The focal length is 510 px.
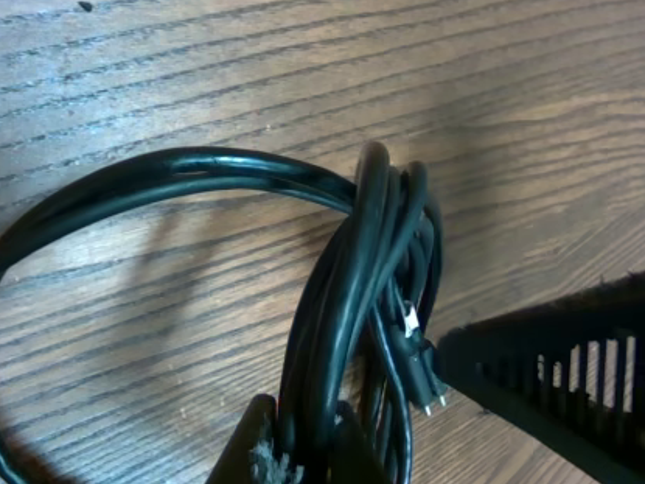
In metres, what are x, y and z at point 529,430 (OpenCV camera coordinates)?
(0.063, 0.057, 0.154)

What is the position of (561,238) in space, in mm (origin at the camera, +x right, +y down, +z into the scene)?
(124, -2, 264)

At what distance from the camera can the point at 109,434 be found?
0.456 feet

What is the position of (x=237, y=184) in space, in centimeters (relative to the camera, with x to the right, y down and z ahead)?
(-2.5, -1.7, 14.9)

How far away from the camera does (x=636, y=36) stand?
294 millimetres

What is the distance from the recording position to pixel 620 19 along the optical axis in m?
0.284

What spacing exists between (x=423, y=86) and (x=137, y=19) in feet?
0.361

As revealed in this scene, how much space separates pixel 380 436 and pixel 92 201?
13.1 centimetres

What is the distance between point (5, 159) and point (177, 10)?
0.204 ft

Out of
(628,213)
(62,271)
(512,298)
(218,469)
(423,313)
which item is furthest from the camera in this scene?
(628,213)

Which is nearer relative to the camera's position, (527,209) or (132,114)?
(132,114)

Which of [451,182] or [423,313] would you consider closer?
[423,313]

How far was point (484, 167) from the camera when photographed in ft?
0.735

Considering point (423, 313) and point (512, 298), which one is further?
point (512, 298)

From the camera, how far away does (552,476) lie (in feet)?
0.905

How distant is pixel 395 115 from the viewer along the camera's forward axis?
7.57 inches

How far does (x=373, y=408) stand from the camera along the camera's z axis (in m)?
0.187

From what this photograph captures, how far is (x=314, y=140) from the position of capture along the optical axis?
0.565 feet

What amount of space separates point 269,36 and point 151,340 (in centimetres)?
10.0

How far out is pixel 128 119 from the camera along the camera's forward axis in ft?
0.448

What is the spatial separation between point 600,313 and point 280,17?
13.0 cm

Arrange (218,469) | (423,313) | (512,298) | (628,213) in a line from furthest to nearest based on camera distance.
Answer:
(628,213), (512,298), (423,313), (218,469)
